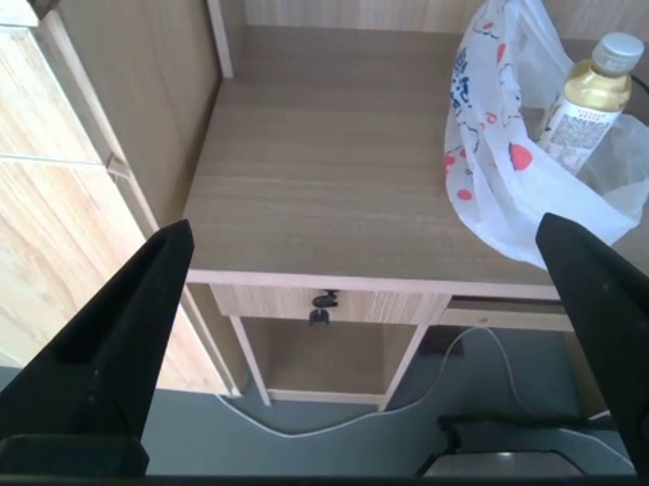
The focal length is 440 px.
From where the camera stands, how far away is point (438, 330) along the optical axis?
117.5 centimetres

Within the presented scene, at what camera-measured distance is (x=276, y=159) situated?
0.559 m

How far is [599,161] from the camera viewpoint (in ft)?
1.796

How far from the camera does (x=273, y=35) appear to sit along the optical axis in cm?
71.4

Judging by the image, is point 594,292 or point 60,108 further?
point 60,108

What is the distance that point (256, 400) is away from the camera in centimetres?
106.3

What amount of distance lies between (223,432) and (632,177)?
91.9 cm

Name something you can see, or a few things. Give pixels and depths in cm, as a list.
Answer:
- bag (505,149): 45.3 cm

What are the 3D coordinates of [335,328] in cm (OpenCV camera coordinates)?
(2.3, 20.2, 105.7)

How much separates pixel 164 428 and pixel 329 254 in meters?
0.775

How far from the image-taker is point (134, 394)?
0.310ft

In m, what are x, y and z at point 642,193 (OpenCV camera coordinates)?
(0.318, -0.049, 0.460)

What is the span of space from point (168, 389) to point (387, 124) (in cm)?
75.2

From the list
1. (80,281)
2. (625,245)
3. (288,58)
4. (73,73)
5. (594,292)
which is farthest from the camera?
(288,58)

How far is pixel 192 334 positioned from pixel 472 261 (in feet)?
1.464

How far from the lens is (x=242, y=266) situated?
471mm

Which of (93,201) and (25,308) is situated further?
(25,308)

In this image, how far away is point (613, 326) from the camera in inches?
3.86
